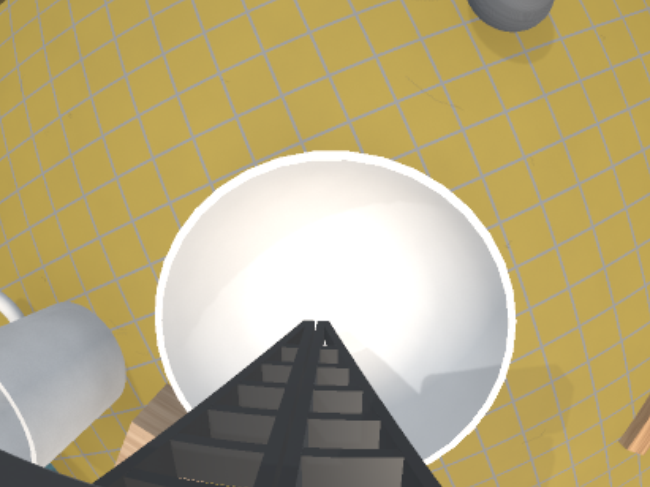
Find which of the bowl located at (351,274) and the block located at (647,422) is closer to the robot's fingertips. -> the bowl
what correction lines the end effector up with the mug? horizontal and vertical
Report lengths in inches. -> 4.7 inches to the left / 0.8 inches down
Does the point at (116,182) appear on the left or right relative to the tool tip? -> left
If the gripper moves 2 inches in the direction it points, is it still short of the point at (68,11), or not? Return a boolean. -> false
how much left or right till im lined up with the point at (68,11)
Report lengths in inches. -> 5.9 inches to the left
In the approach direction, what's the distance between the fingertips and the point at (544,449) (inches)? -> 1.1 inches
